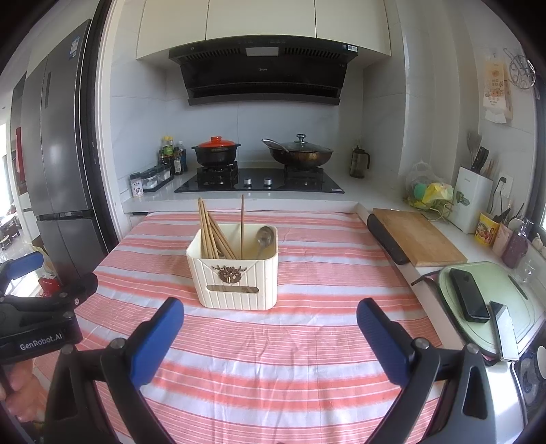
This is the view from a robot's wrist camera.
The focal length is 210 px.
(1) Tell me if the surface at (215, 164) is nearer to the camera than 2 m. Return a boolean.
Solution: true
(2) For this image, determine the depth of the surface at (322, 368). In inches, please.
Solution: 11.3 in
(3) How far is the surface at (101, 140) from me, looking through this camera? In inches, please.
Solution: 23.1 in
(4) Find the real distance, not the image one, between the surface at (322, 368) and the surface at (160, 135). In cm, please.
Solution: 139.5 cm
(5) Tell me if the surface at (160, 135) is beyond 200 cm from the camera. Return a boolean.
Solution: false
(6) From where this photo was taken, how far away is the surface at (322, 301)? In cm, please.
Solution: 41.8 cm
